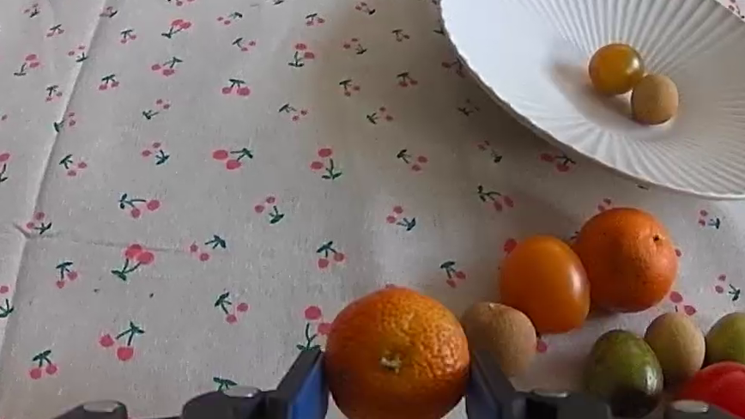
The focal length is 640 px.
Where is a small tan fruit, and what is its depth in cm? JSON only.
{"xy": [493, 327], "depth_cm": 21.5}
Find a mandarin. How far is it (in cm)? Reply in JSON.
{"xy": [394, 347], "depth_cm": 13.8}
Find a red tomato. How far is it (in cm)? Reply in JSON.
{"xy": [728, 385], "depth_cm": 20.0}
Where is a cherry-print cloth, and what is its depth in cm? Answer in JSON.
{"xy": [41, 199], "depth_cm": 24.8}
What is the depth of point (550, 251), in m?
0.23
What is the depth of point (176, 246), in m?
0.24
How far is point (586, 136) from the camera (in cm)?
30.0
